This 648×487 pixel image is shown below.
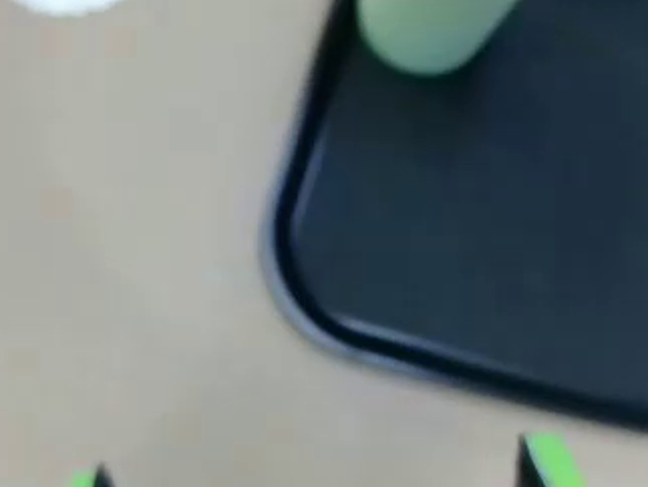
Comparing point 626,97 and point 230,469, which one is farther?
point 626,97

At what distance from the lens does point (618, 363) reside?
345mm

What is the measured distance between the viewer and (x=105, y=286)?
0.337 meters

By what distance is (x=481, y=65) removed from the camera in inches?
14.15

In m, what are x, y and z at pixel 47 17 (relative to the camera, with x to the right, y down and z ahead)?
(-0.144, -0.118, 0.353)

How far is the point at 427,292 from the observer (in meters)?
0.343

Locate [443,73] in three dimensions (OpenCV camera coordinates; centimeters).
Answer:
(6.1, -8.4, 35.8)

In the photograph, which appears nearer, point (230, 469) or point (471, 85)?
point (230, 469)

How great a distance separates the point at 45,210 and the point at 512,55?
24.7cm

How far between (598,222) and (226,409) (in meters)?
0.203

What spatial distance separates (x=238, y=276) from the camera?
0.342 meters

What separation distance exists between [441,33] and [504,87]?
0.070m

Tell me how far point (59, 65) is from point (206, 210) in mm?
108

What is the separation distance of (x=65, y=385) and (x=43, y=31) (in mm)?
181

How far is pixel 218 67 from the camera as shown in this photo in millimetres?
354

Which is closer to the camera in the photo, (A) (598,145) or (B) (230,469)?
(B) (230,469)

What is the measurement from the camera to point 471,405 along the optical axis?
1.120 ft

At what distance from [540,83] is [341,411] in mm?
190

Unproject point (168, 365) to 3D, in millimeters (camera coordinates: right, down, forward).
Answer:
(-72, 57, 335)

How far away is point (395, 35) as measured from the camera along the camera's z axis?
32.1 cm

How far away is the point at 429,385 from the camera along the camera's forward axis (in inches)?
13.44
